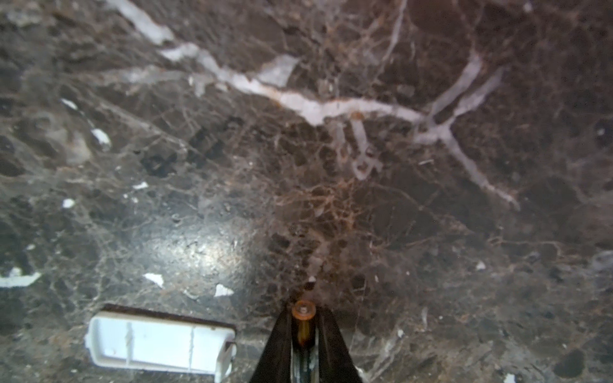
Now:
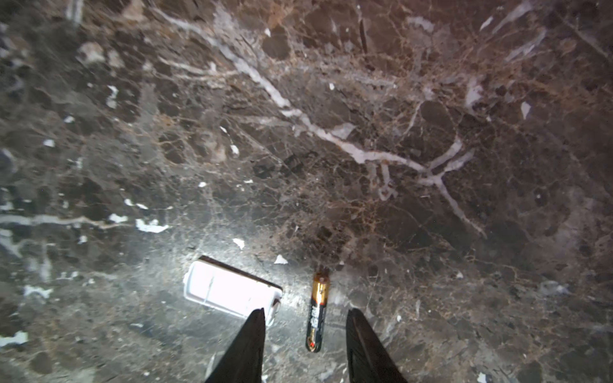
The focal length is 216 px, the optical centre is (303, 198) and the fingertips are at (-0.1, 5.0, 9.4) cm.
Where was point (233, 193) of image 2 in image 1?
[122, 209]
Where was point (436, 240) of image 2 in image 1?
[445, 224]
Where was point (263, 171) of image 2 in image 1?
[159, 166]
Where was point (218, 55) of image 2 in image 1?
out of view
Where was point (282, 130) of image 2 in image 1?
[173, 88]
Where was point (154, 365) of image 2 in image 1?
out of view
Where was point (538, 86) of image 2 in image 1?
out of view
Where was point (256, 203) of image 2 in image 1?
[163, 218]
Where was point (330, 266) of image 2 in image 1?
[297, 287]
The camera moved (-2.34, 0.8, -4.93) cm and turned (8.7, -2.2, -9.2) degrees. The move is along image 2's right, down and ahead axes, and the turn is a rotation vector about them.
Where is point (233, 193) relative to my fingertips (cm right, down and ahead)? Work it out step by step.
Match in image 1: (122, 209)
Lens distortion: small
Without the rotation = (122, 209) rotated by (-8.7, 2.2, 9.2) degrees = (132, 213)
Shift in x = 132 - 233 = -101 px
Pixels from centre = 132 - 303 = -171 px
Depth = (focal length * move right - pixels from centre * move ahead) / shift = (216 * (-2.34) - (-171) * (-4.93)) / (-101) = (-505.44 - 843.03) / (-101) = -1348.47 / (-101) = 13.4 cm
Right of the camera = (x - centre x) * depth / focal length = (233 - 303) * 13.4 / 216 = -4.3 cm
Down from the camera = (y - centre y) * depth / focal length = (193 - 198) * 13.4 / 216 = -0.3 cm
From the fingertips = (right, down, depth) - fingertips = (-4.3, -0.3, 13.4) - (-0.1, 5.0, 9.4) = (-4.2, -5.3, 4.0) cm
Between the fingers? no
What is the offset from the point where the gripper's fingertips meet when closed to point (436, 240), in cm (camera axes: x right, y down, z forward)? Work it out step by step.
Match in image 1: (445, 224)
Lens distortion: small
Without the rotation = (445, 224) rotated by (-8.7, 2.2, 9.2) degrees = (454, 284)
Shift in y = 284 - 240 = 44 px
Pixels from centre = 284 - 198 = 86 px
Depth = (focal length * move down - pixels from centre * move ahead) / shift = (216 * 0.8 - 86 * (-4.93)) / 44 = (172.8 - (-423.98)) / 44 = 596.78 / 44 = 13.6 cm
Right of the camera = (x - centre x) * depth / focal length = (436 - 303) * 13.6 / 216 = 8.4 cm
Down from the camera = (y - centre y) * depth / focal length = (240 - 198) * 13.6 / 216 = 2.6 cm
From the fingertips = (right, down, depth) - fingertips = (8.4, 2.6, 13.6) - (-0.1, 5.0, 9.4) = (8.5, -2.4, 4.2) cm
Between the fingers? no
